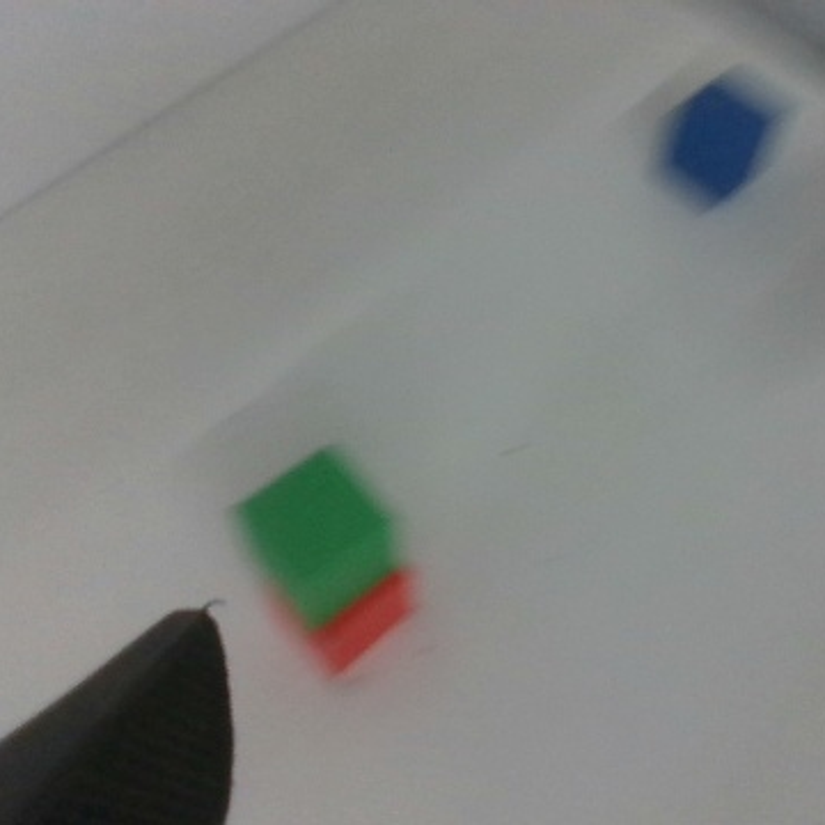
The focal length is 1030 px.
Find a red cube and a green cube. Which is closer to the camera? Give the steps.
Red cube: pixel (367, 619), depth ≈ 48.2 cm
Green cube: pixel (319, 532), depth ≈ 42.8 cm
Depths: 42.8 < 48.2
Closer to the camera: green cube
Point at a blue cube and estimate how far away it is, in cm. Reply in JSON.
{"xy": [716, 134], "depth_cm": 63.8}
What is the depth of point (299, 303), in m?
0.626
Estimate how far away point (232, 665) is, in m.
0.506
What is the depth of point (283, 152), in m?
0.690
